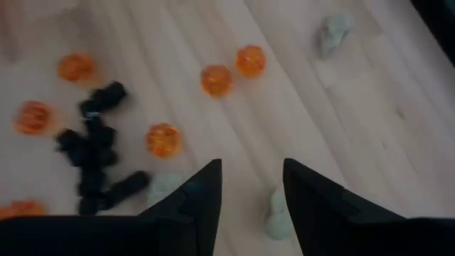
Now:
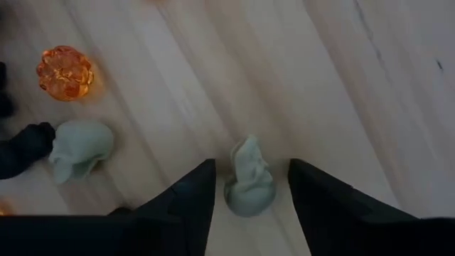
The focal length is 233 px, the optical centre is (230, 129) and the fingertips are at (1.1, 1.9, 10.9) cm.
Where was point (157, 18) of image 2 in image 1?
[218, 107]
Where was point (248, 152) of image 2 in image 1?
[278, 197]
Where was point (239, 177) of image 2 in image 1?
[274, 213]
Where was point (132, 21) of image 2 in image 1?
[203, 109]
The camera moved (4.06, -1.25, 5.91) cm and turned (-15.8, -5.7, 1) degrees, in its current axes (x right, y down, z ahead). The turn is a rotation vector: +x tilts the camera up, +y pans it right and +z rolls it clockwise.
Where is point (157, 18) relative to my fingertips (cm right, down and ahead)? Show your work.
Same point in image 1: (218, 107)
Lens distortion: small
With the camera's turn undone = (218, 107) rotated by (15.8, 5.7, -1) degrees = (240, 39)
Parallax in x = 240 - 157 = 83 px
Pixels from centre = 240 - 230 = 10 px
Depth = (focal length · move right - pixels from centre · move ahead) / parallax = (233 · 4.06 - 10 · 5.91) / 83 = (945.98 - 59.1) / 83 = 886.88 / 83 = 10.7 cm
Right of the camera = (x - centre x) · depth / focal length = (157 - 230) · 10.7 / 233 = -3.4 cm
Down from the camera = (y - centre y) · depth / focal length = (18 - 129) · 10.7 / 233 = -5.1 cm
Offset = (right, down, depth) - fingertips = (-3.4, -5.1, 10.7) - (1.1, 1.9, 10.9) = (-4.5, -7.0, -0.2) cm
Between the fingers? no
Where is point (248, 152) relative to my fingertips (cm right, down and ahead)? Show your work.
Same point in image 1: (278, 197)
Lens distortion: small
With the camera's turn undone = (278, 197) rotated by (15.8, 5.7, -1) degrees = (301, 131)
Parallax in x = 301 - 248 = 53 px
Pixels from centre = 301 - 230 = 71 px
Depth = (focal length · move right - pixels from centre · move ahead) / parallax = (233 · 4.06 - 71 · 5.91) / 53 = (945.98 - 419.61) / 53 = 526.37 / 53 = 9.9 cm
Right of the camera = (x - centre x) · depth / focal length = (248 - 230) · 9.9 / 233 = 0.8 cm
Down from the camera = (y - centre y) · depth / focal length = (152 - 129) · 9.9 / 233 = 1.0 cm
Offset = (right, down, depth) - fingertips = (0.8, 1.0, 9.9) - (1.1, 1.9, 10.9) = (-0.3, -0.9, -1.0) cm
Between the fingers? maybe
